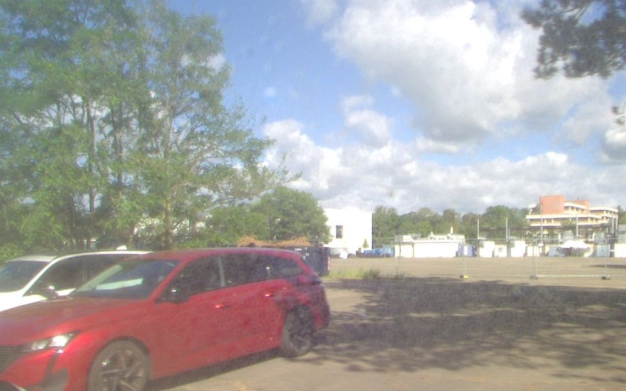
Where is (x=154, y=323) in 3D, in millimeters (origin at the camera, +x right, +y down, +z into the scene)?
(-1605, 1253, 6247)

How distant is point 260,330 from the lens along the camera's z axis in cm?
745

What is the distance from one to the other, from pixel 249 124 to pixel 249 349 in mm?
18449

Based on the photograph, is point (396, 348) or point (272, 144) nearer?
point (396, 348)

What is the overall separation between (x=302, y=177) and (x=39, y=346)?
17.8 metres

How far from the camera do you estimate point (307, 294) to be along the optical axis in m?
8.24

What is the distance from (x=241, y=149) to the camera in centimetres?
2353

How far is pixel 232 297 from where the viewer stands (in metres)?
7.12

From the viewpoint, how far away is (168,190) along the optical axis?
65.2 ft

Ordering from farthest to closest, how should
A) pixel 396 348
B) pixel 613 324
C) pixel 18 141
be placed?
pixel 18 141 > pixel 613 324 > pixel 396 348

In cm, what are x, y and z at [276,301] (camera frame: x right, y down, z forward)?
(-45, 128, 767)

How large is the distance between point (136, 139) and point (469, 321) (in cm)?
1411

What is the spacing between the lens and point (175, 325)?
642 centimetres

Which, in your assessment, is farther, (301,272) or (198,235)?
(198,235)

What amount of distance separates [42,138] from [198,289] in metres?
11.4

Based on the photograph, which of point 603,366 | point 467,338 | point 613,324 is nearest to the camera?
point 603,366

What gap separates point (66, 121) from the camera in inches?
784

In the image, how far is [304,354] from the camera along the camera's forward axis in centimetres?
808

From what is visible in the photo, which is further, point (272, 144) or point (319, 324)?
point (272, 144)

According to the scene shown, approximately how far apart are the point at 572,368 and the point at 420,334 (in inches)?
114

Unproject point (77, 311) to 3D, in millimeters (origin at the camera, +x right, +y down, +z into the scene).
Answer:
(-2270, 1080, 5981)

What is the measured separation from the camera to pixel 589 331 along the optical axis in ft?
30.5

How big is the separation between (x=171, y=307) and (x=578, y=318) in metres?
7.70
